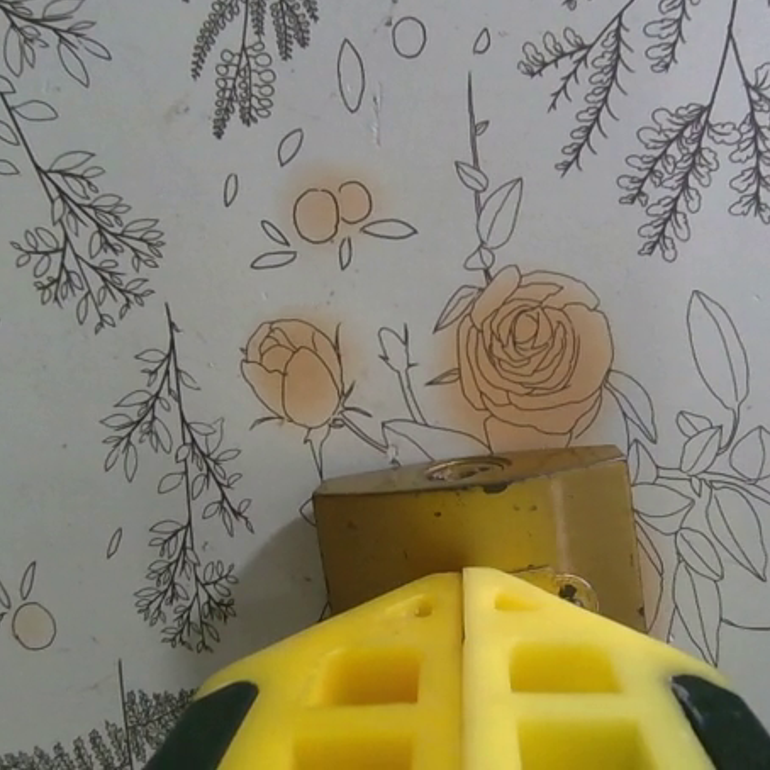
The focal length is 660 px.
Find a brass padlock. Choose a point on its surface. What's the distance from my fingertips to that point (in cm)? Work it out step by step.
Where the fingertips would meet: pixel (466, 605), depth: about 9.4 cm
Brass padlock: pixel (474, 524), depth: about 9.3 cm
Forward = object depth - fingertip depth = 9.3 - 9.4 = -0.1 cm
Right of the fingertips: about 0.1 cm
Down from the fingertips: about -1.2 cm
Straight-line distance = sqrt(forward^2 + right^2 + down^2) = sqrt((-0.1)^2 + 0.1^2 + (-1.2)^2) = 1.2 cm
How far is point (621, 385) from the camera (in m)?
0.11
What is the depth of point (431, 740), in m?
0.06
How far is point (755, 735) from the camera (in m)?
0.06
